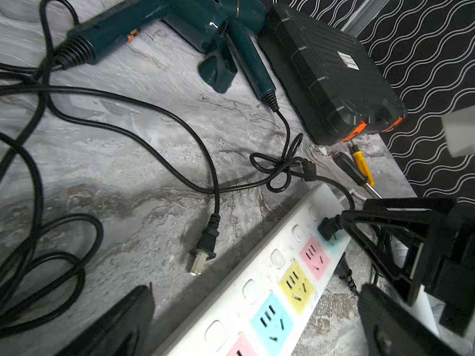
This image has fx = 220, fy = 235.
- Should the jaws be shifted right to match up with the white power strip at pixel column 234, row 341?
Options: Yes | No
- No
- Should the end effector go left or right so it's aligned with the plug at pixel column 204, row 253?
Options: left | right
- left
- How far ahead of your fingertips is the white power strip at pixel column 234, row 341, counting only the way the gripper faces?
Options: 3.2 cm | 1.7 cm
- 3.2 cm
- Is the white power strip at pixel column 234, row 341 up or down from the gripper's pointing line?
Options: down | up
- down
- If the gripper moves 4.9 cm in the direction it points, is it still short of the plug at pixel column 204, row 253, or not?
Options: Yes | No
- Yes
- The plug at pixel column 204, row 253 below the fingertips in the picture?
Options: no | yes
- no
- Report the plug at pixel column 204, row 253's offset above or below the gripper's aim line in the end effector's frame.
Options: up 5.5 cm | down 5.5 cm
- down 5.5 cm
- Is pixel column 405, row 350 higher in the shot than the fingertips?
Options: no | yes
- no
